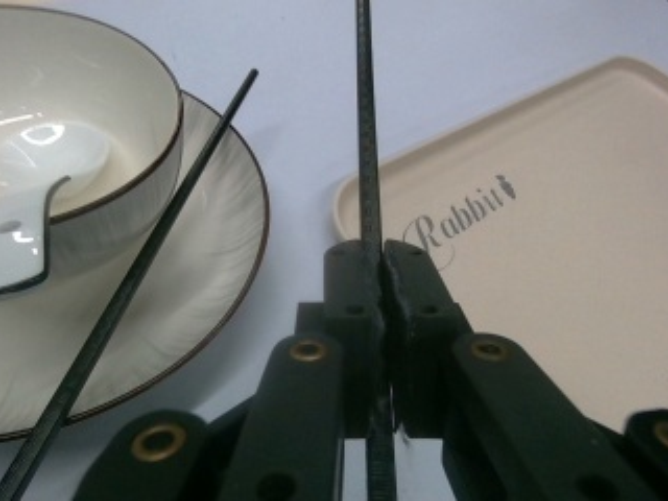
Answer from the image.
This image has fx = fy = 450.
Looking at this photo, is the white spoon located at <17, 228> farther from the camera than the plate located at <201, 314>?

No

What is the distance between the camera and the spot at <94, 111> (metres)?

0.195

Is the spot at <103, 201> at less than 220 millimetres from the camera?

Yes

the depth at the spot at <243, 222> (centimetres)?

20.3

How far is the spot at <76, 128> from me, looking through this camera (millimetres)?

195

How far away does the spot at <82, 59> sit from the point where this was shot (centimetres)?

18.6

